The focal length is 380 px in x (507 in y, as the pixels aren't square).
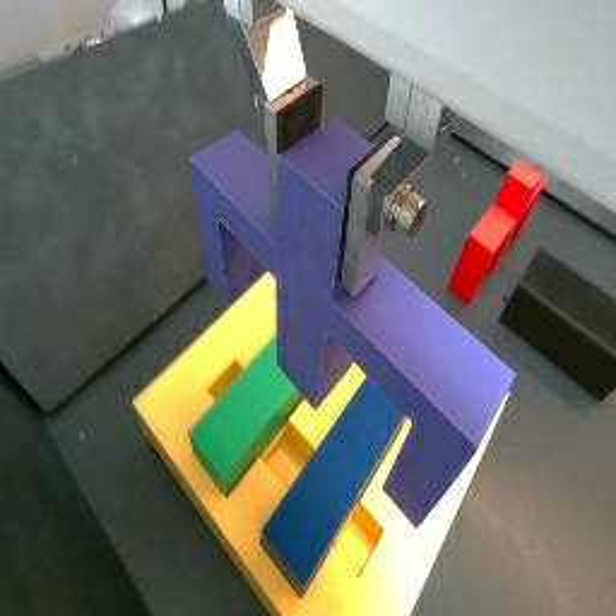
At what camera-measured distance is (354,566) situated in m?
0.290

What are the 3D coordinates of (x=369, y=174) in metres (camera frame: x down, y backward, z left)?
(-0.030, -0.111, -0.020)

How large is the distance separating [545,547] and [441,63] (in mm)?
367

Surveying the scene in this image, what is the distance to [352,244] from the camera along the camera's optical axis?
125 mm

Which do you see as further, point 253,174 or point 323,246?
point 253,174

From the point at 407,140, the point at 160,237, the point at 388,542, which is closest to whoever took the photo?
the point at 407,140

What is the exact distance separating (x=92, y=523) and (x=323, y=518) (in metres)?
0.188

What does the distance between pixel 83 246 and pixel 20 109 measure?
10.0 cm

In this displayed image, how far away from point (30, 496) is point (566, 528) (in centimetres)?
42.6

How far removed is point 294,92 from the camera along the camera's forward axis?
13.2cm

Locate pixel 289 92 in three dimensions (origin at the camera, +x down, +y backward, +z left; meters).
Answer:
(-0.057, -0.131, 0.004)

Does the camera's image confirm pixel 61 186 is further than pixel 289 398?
Yes

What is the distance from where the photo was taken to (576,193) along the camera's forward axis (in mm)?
548

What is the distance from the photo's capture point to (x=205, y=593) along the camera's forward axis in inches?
11.36

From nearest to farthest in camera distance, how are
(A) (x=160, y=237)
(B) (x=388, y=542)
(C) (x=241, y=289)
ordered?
(C) (x=241, y=289) < (B) (x=388, y=542) < (A) (x=160, y=237)

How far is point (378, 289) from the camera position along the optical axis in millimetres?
151

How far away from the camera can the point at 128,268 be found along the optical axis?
0.382 metres

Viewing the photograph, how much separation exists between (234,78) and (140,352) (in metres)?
0.266

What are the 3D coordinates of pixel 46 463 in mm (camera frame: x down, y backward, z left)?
(91, -296, 201)

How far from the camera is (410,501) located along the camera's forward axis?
0.542ft

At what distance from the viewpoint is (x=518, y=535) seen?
0.326 metres

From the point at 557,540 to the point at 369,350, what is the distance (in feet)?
1.000

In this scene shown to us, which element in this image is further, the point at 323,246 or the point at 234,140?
the point at 234,140
